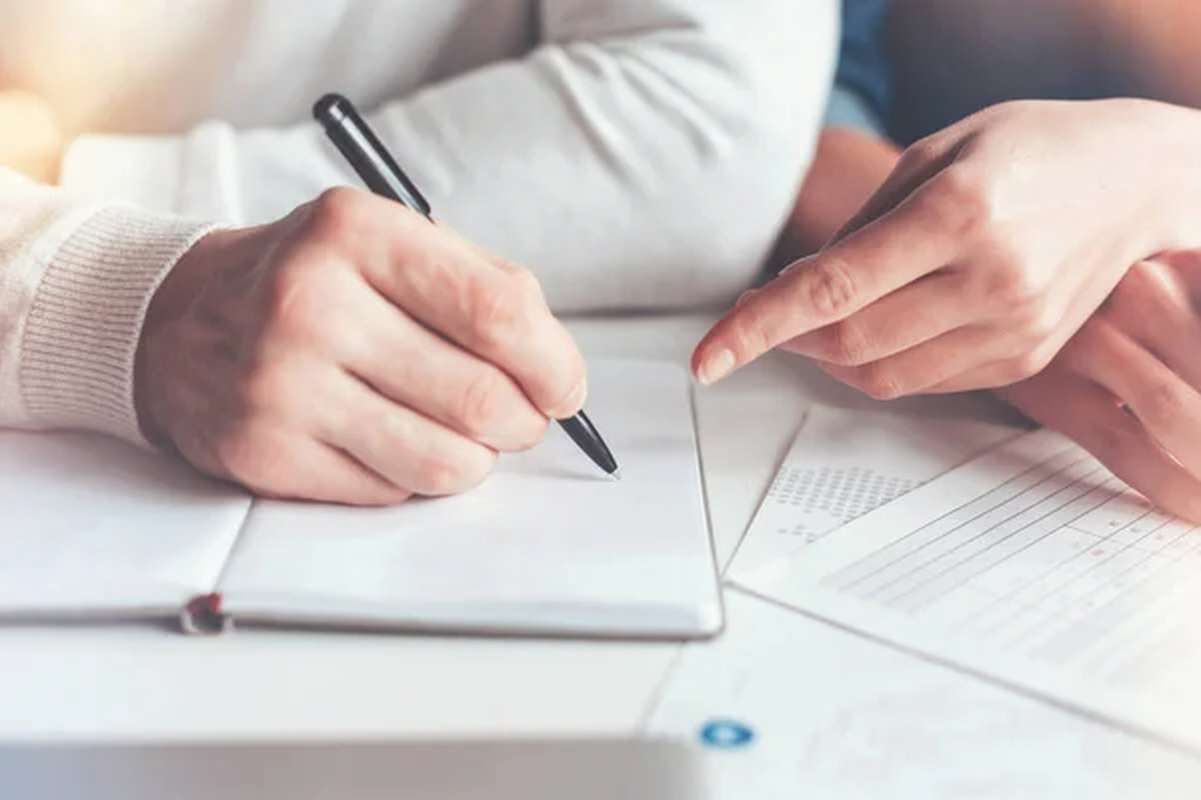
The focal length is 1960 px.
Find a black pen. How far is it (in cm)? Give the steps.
Pixel: (413, 199)
Opposite edges: (325, 99), (617, 475)
Apparent span = sqrt((617 - 325)^2 + (475 - 99)^2) = 476 px
Physical span: about 12.5 cm
Depth = focal length * physical span / apparent span = 1960 * 12.5 / 476 = 51.5 cm
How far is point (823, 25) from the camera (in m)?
0.642
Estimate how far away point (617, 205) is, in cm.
62.8
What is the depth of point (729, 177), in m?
0.626
